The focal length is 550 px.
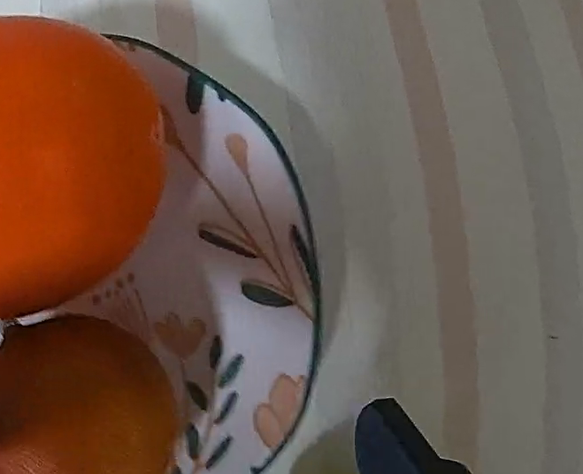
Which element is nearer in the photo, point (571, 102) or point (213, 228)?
point (213, 228)

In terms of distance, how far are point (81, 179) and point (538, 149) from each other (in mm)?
156

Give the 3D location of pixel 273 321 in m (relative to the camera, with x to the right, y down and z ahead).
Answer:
(-0.005, 0.023, 0.149)

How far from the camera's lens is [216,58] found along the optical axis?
180mm

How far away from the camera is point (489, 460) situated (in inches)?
6.65

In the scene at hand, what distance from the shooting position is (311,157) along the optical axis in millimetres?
177

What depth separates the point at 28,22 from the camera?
4.07 inches

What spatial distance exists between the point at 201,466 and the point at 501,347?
0.105 metres

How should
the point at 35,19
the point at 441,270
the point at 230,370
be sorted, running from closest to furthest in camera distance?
the point at 35,19 < the point at 230,370 < the point at 441,270

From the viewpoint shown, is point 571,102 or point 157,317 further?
point 571,102

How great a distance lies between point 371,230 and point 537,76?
91 millimetres

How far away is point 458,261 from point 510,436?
6.3 centimetres

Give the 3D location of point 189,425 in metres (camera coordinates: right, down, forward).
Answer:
(-0.028, 0.055, 0.152)

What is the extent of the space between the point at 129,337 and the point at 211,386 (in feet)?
0.134

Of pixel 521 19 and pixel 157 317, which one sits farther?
pixel 521 19

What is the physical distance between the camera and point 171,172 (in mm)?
162

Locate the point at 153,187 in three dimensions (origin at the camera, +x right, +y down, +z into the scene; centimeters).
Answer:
(-3.2, -1.2, 12.4)

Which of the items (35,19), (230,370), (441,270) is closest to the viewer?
(35,19)

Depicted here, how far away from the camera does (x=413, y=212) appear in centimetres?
17.7

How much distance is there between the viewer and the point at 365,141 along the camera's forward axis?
179mm

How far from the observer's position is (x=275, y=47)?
0.182 m

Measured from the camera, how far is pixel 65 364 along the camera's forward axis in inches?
4.28

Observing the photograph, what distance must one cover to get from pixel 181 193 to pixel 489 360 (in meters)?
0.115
